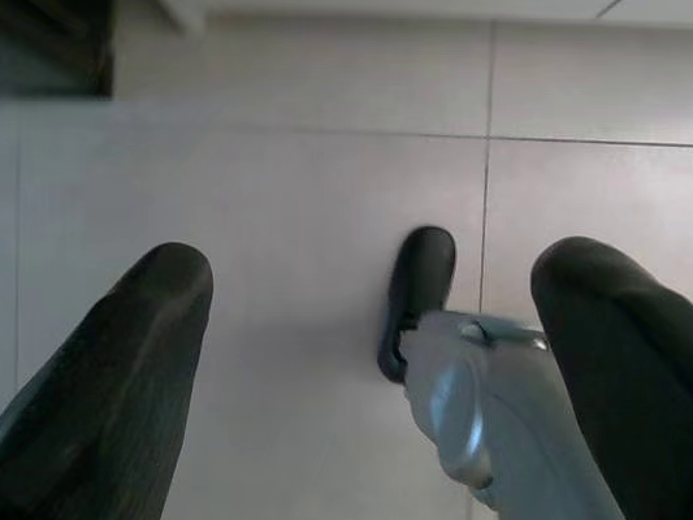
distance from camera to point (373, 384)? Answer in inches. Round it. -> The depth is 26 inches.
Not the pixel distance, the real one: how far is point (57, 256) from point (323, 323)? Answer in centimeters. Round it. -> 33 centimeters
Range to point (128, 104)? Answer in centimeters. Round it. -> 62 centimeters, roughly.
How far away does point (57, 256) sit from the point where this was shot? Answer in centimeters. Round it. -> It's about 63 centimeters away.
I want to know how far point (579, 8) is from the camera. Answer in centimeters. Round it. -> Maybe 56 centimeters.
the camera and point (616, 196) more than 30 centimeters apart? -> Yep.
